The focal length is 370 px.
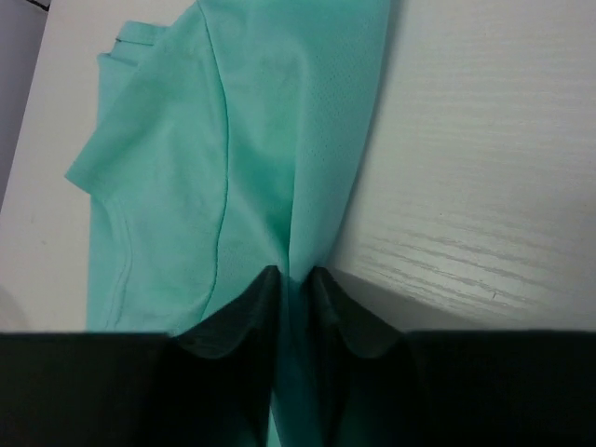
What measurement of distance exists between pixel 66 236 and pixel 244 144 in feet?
0.678

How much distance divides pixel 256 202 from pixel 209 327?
88mm

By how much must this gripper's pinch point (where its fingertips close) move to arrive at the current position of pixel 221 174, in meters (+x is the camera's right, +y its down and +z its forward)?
(-0.035, -0.043, 0.036)

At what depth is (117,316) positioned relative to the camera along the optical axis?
0.716 ft

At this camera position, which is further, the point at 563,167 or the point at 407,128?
the point at 407,128

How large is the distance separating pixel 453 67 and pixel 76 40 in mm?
364

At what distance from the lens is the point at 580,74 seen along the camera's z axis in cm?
10.5

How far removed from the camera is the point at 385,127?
13.9cm

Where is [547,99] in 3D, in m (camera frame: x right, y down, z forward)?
(0.076, -0.037, 0.109)

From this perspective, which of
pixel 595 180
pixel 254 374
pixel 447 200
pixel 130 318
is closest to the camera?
pixel 254 374

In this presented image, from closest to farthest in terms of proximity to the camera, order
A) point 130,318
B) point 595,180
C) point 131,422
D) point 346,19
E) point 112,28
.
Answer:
point 131,422 < point 595,180 < point 346,19 < point 130,318 < point 112,28

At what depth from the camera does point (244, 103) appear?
0.179 metres

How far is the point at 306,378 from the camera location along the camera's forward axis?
0.135m

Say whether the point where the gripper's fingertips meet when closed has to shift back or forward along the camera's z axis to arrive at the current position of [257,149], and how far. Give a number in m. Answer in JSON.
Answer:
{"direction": "forward", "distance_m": 0.023}

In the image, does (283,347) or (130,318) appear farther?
(130,318)

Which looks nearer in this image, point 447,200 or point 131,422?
point 131,422

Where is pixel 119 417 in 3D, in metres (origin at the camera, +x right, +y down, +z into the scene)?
(-0.014, 0.016, 0.029)

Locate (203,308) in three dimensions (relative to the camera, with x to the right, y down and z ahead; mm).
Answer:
(-45, 42, 178)

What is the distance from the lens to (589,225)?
98mm

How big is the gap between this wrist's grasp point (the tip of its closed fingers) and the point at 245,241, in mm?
30

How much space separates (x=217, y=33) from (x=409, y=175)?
0.136m

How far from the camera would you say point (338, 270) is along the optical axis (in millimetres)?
142

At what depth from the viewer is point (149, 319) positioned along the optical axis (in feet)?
0.660

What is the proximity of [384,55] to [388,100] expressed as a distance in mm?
20

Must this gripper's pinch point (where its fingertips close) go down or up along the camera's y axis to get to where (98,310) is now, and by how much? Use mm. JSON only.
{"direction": "down", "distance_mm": 38}

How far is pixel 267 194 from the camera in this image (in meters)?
0.165

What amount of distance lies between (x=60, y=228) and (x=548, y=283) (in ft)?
1.112
